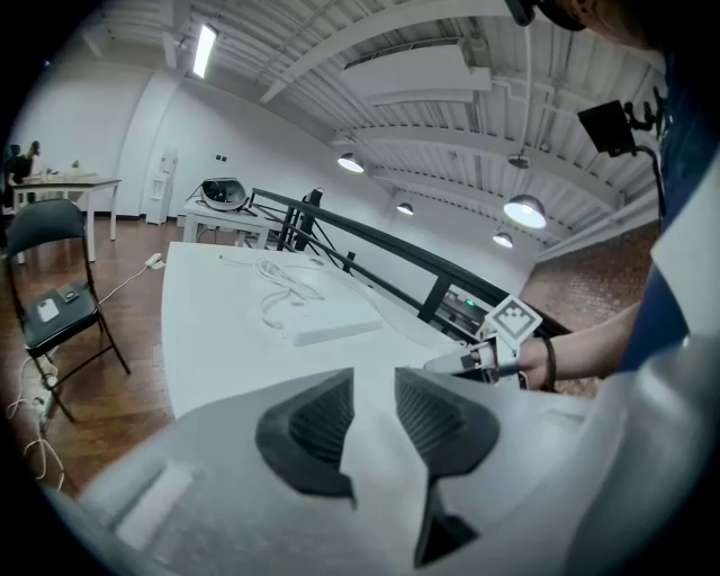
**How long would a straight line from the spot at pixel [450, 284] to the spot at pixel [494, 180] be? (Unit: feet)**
roughly 10.3 feet

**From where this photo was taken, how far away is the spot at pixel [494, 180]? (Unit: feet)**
Approximately 7.4 feet.

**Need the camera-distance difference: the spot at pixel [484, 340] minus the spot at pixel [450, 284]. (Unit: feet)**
Close to -1.4 feet.

